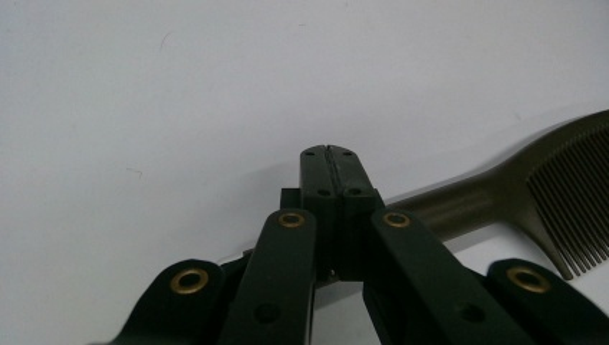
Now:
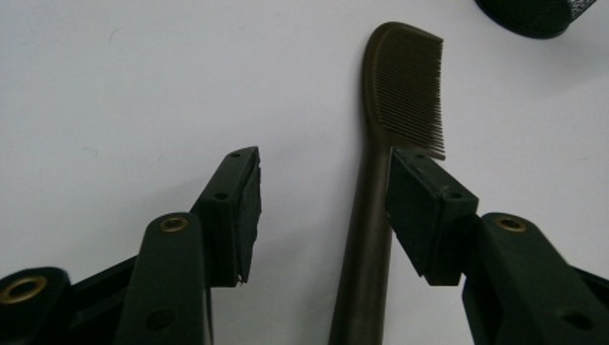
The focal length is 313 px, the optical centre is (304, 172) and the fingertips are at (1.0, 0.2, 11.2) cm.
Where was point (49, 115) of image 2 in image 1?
[98, 132]
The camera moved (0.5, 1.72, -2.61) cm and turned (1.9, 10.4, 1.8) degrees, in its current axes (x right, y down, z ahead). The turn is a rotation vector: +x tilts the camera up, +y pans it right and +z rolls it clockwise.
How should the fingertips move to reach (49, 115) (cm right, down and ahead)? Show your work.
Same point in image 1: (98, 132)
Lens distortion: small
Corrected for the turn = (98, 132) rotated by (-1.9, -10.4, -1.8) degrees = (4, 146)
Parallax in x = 4 - 49 = -45 px
Pixels from centre = 4 - 304 = -300 px
Depth = (focal length * move right - pixels from centre * move ahead) / parallax = (313 * 0.5 - (-300) * (-2.61)) / (-45) = (156.5 - 783) / (-45) = -626.5 / (-45) = 13.9 cm
Right of the camera ≈ -11.5 cm
Down from the camera ≈ -2.6 cm
From the fingertips = (right, down, depth) - fingertips = (-11.5, -2.6, 13.9) - (1.0, 0.2, 11.2) = (-12.5, -2.8, 2.7) cm
Between the fingers? no
